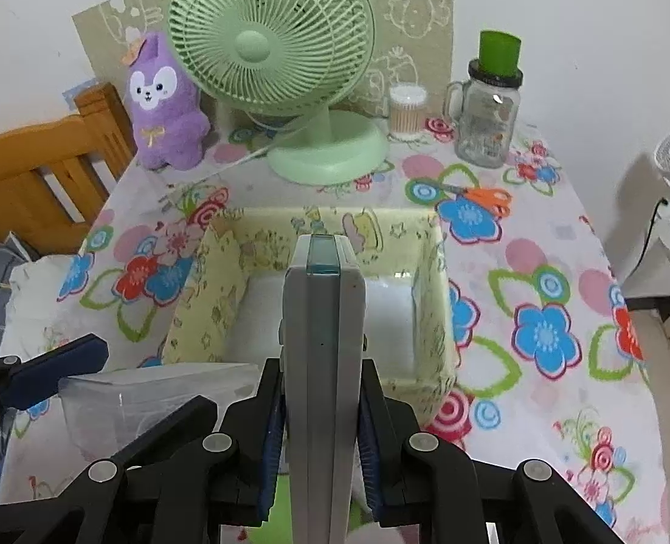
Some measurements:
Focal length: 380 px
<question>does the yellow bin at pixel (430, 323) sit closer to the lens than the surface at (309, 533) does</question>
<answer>no</answer>
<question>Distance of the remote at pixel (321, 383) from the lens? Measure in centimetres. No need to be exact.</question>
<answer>9 centimetres</answer>
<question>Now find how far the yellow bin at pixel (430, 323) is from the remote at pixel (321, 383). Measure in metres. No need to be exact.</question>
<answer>0.18 metres</answer>
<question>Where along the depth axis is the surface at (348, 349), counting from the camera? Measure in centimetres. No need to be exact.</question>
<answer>9 centimetres</answer>
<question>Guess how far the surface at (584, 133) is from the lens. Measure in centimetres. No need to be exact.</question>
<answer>56 centimetres</answer>
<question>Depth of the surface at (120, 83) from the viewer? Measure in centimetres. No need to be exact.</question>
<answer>51 centimetres</answer>
